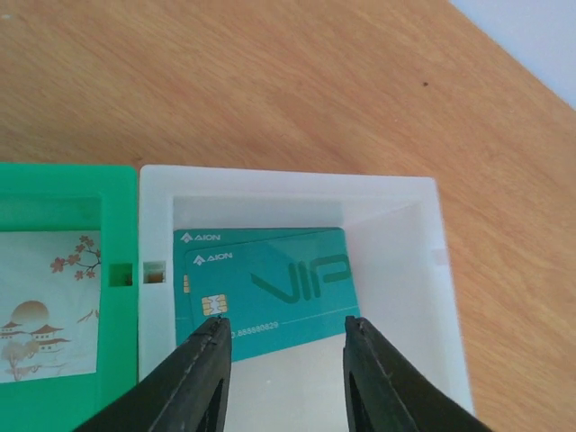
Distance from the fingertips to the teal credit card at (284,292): 0.082 metres.
